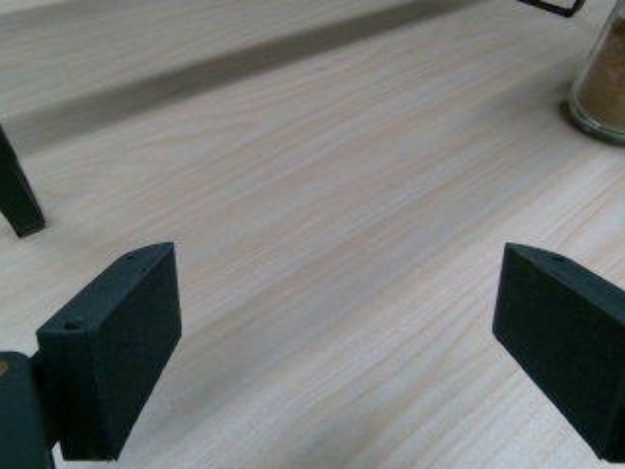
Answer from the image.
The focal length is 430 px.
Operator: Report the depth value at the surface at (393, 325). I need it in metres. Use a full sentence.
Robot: The distance from the camera to the surface at (393, 325) comes out to 0.154 metres.
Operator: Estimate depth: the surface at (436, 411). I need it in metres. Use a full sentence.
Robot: The surface at (436, 411) has a depth from the camera of 0.134 metres.
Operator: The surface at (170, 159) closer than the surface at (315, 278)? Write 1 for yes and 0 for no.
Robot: 0
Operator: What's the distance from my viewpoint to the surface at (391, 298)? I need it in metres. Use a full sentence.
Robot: As far as I can tell, the surface at (391, 298) is 0.162 metres from the camera.
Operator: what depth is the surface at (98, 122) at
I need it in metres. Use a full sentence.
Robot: The surface at (98, 122) has a depth from the camera of 0.231 metres.
